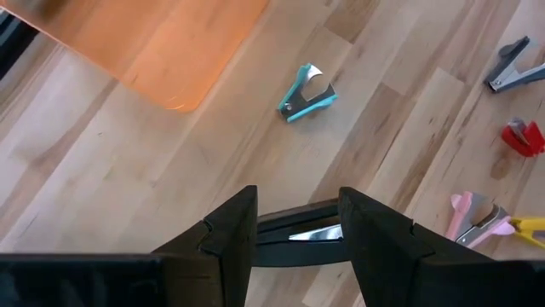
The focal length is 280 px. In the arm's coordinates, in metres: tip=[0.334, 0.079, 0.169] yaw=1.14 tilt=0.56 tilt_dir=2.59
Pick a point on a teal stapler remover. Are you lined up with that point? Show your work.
Teal stapler remover: pixel (304, 92)
Going straight down, the gripper lands at: (273, 211)
Gap right in the picture: about 0.032 m
Gap up in the picture: about 0.118 m
Picture right, in the arm's axes = (cos(yaw), sin(yaw)) = (cos(1.14), sin(1.14)) = (0.418, 0.909)
Picture up, in the arm's axes = (-sin(yaw), cos(yaw)) = (-0.909, 0.418)
Move = gap right * picture right + gap up * picture up = 0.032 * (0.418, 0.909) + 0.118 * (-0.909, 0.418) = (-0.094, 0.078) m
New position = tip + move = (0.334, 0.079) + (-0.094, 0.078) = (0.240, 0.157) m
Distance to move = sqrt((-0.094)^2 + 0.078^2) = 0.122 m
Lined up (within 0.02 m)? 0.122 >= 0.02, so no
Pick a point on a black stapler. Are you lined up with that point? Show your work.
Black stapler: pixel (297, 232)
Going straight down, the gripper lands at: (273, 211)
Gap right in the picture: about 0.020 m
Gap up in the picture: about -0.019 m
Picture right, in the arm's axes = (cos(yaw), sin(yaw)) = (cos(1.14), sin(1.14)) = (0.418, 0.909)
Picture up, in the arm's axes = (-sin(yaw), cos(yaw)) = (-0.909, 0.418)
Move = gap right * picture right + gap up * picture up = 0.020 * (0.418, 0.909) + (-0.019) * (-0.909, 0.418) = (0.026, 0.010) m
New position = tip + move = (0.334, 0.079) + (0.026, 0.010) = (0.360, 0.089) m
Distance to move = sqrt(0.026^2 + 0.010^2) = 0.028 m
Lined up (within 0.02 m)? 0.028 >= 0.02, so no
